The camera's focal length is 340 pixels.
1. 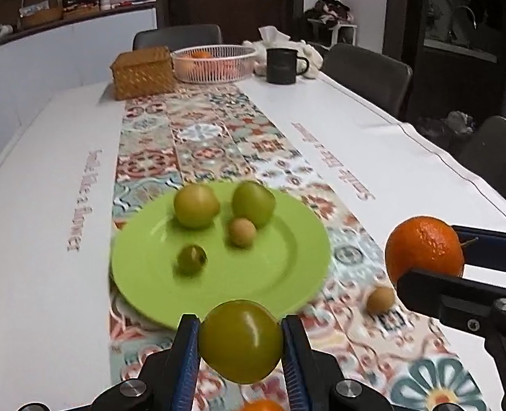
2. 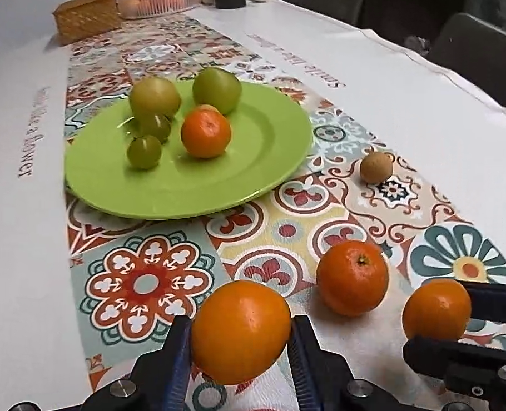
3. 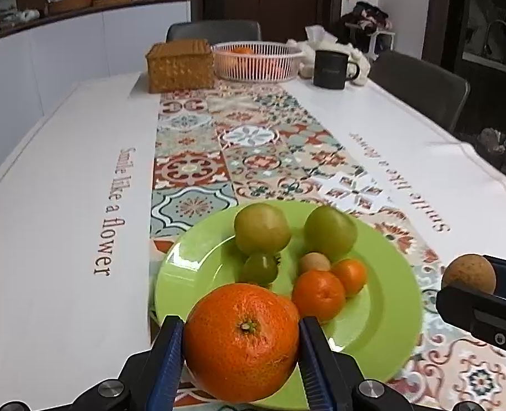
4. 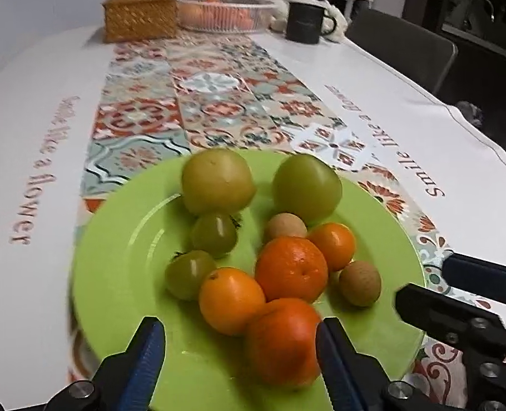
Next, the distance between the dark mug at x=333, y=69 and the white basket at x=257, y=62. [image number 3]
The distance is about 19.1 centimetres.
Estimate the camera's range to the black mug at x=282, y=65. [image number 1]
The depth is 86.9 centimetres.
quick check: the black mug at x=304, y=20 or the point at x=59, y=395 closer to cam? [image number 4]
Closer: the point at x=59, y=395
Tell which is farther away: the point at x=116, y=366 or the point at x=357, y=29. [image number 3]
The point at x=357, y=29 is deeper.
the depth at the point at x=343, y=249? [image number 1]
Depth: 36.1 centimetres.
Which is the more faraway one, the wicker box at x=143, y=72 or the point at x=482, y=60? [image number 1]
The point at x=482, y=60 is the more distant one.
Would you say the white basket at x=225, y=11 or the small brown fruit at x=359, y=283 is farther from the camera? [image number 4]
The white basket is further.
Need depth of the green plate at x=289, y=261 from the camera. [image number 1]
I'd estimate 33.4 centimetres.
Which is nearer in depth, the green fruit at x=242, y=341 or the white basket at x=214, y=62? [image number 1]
The green fruit is nearer.
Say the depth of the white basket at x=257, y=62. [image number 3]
80.2 centimetres or so.
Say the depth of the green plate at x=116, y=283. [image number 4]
18.0 centimetres.
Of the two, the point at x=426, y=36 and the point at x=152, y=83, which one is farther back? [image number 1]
Looks like the point at x=426, y=36.
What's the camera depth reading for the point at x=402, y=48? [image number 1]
The depth is 172.9 centimetres.
